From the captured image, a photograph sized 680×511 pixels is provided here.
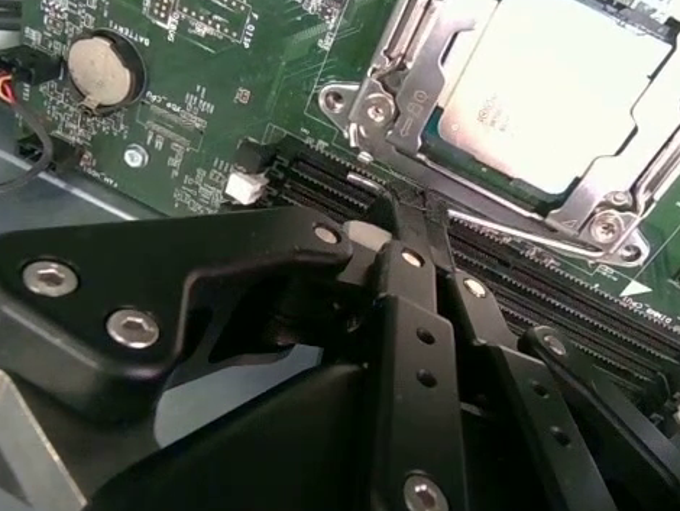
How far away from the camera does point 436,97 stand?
14.6 cm

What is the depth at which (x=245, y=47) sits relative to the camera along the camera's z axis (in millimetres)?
160

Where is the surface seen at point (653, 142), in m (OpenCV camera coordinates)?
(0.078, -0.028, 0.139)

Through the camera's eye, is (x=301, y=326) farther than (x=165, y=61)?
No

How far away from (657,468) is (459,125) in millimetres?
91

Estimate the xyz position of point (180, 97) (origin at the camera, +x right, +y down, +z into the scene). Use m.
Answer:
(-0.047, -0.047, 0.173)

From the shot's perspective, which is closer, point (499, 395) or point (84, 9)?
point (499, 395)

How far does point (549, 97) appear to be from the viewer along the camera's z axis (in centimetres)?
13.8

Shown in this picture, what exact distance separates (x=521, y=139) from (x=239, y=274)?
0.288 ft

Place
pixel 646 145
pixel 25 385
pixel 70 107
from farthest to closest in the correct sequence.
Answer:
pixel 70 107 > pixel 646 145 > pixel 25 385

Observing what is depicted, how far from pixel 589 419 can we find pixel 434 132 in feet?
0.270

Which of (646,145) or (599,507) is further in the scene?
(646,145)

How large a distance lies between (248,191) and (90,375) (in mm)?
100

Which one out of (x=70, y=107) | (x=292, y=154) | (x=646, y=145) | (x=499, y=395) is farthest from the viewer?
(x=70, y=107)

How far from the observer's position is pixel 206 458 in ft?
0.212

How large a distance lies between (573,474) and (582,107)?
94 mm

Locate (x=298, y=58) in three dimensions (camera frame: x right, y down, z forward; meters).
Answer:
(-0.011, -0.054, 0.157)

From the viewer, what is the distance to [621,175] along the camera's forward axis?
14.4cm

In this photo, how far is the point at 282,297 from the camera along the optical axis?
0.106 meters

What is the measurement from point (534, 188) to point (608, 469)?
0.257ft

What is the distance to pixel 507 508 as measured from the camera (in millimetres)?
75

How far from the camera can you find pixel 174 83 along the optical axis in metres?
0.171

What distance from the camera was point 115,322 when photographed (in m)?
0.071
